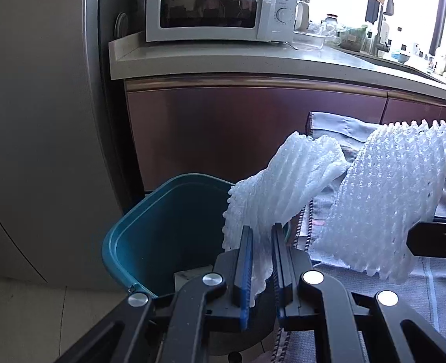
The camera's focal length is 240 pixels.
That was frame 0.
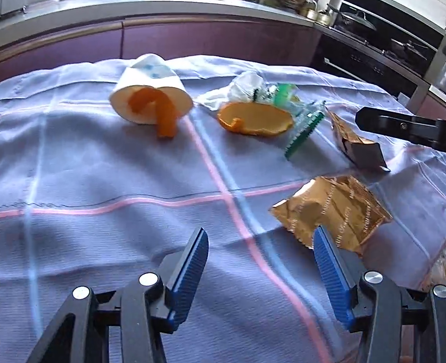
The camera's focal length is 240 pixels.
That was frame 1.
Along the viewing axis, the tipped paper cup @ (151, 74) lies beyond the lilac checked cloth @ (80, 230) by 9.9cm.
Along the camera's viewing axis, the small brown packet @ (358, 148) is 24.0cm out.
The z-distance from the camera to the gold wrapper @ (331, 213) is 17.0cm.
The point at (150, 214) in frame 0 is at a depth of 32.4cm.
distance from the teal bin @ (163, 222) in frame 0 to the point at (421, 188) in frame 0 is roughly 32.1cm
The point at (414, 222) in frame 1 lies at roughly 20.8cm from the camera.
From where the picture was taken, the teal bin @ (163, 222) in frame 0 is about 34.9cm away.
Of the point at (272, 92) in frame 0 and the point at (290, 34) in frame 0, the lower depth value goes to the point at (272, 92) in frame 0.
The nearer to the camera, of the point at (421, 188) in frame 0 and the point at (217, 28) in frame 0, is the point at (421, 188) in frame 0.
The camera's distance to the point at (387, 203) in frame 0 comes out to 11.6cm.
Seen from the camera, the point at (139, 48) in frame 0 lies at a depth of 58.5cm.
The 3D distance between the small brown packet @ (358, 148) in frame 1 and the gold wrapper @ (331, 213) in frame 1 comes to 11.6cm.
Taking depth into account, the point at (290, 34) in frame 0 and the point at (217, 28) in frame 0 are 23.0cm apart.
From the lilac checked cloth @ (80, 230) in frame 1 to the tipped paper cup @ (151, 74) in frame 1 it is 17.9cm.
